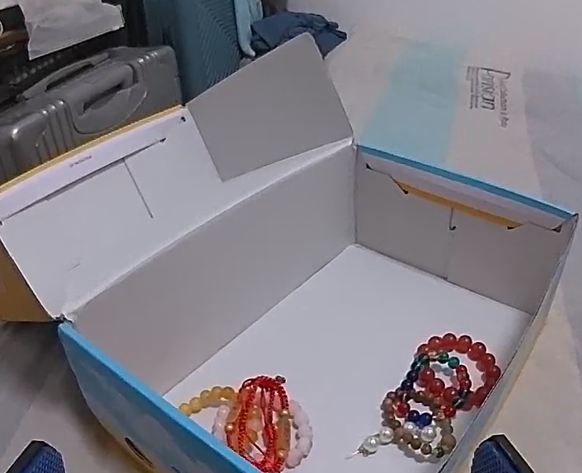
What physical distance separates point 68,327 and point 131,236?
293mm

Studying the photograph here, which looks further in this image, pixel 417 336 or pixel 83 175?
pixel 83 175

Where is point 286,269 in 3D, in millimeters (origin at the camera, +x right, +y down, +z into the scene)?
(-4, 31, 467)

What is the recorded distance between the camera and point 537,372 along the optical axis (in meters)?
0.388

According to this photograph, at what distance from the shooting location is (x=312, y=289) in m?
0.486

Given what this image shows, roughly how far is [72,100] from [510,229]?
0.614 metres

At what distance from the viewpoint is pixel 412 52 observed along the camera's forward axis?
115.7cm

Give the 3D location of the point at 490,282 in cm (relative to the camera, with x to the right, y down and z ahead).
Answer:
(19.2, 3.9, 45.9)

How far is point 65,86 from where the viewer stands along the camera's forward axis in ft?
2.374

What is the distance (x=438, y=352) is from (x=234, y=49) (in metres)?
0.926

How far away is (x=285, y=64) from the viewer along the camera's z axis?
514 millimetres

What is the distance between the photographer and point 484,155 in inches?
31.00

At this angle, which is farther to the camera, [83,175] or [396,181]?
[83,175]

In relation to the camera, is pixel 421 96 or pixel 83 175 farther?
pixel 421 96

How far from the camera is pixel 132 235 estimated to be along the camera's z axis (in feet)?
1.849

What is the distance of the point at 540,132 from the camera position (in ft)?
2.889

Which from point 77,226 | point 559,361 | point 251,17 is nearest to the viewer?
point 559,361

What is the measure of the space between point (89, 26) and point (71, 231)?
1.467 feet

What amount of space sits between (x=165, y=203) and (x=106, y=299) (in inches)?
11.91

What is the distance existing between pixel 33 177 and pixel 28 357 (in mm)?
201

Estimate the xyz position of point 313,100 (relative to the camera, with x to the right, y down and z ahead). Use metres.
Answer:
(0.024, -0.140, 0.509)

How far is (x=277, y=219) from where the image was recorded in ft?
1.431

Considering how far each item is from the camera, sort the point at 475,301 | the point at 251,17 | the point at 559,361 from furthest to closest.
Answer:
the point at 251,17 > the point at 475,301 > the point at 559,361
